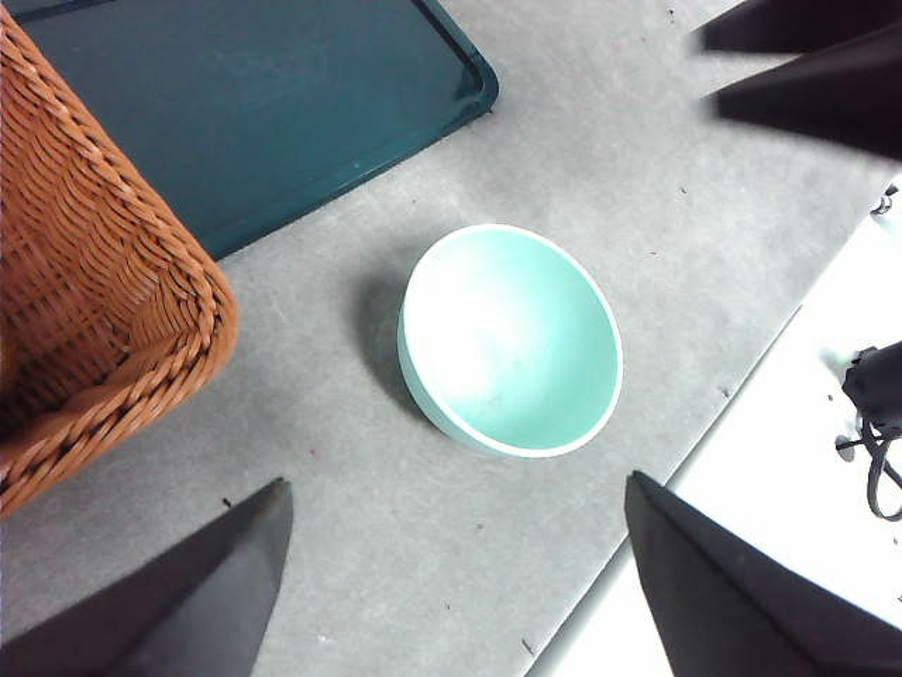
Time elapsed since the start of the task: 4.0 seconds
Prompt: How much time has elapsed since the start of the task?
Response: The time elapsed since the start of the task is 4.0 seconds.

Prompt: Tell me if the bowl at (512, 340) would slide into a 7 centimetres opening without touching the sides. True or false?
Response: false

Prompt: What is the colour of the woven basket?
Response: The woven basket is orange-brown.

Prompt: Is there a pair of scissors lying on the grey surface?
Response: No, there is no pair of scissors on the grey surface.

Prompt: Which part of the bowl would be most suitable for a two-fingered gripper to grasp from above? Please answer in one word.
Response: Rim

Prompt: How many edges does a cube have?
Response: A cube has twelve edges.

